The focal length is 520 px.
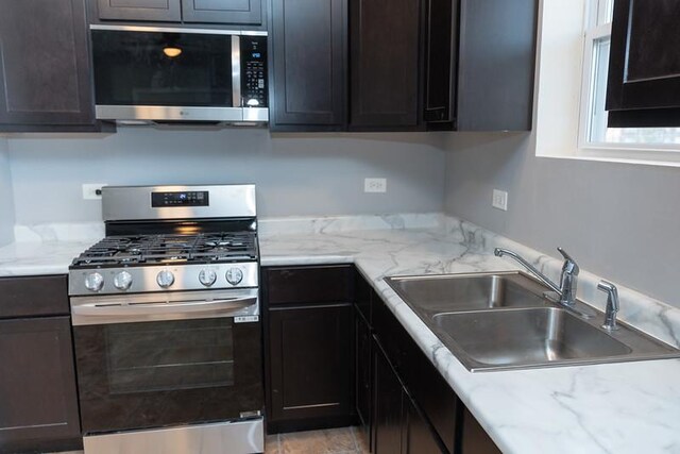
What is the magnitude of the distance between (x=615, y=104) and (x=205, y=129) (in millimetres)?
2159

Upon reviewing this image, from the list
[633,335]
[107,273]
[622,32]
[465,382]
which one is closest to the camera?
[622,32]

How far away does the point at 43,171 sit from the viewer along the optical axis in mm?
2645

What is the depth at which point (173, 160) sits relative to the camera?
274 cm

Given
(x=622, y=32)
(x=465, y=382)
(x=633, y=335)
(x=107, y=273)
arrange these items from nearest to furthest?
(x=622, y=32) → (x=465, y=382) → (x=633, y=335) → (x=107, y=273)

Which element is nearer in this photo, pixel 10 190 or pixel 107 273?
pixel 107 273

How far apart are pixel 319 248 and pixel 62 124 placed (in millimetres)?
1276

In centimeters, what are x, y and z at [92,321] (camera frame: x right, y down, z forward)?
(-101, 39, 213)

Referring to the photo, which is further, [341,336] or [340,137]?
[340,137]

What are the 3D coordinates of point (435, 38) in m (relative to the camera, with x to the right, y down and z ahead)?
(0.41, -0.81, 2.25)

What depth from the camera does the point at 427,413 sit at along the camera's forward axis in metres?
1.43

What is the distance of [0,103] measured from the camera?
225 cm

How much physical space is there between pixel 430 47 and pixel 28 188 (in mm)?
2106

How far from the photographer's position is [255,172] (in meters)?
2.83

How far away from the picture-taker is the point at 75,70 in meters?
2.28

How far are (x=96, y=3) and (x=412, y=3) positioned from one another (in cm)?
139

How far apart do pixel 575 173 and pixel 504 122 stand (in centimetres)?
37

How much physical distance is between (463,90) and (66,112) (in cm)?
171

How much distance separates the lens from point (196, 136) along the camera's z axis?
2740 millimetres

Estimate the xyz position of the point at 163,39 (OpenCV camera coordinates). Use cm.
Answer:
(-77, -81, 226)

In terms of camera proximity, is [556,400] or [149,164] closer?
[556,400]

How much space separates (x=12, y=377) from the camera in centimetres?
220

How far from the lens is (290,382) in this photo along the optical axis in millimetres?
2400
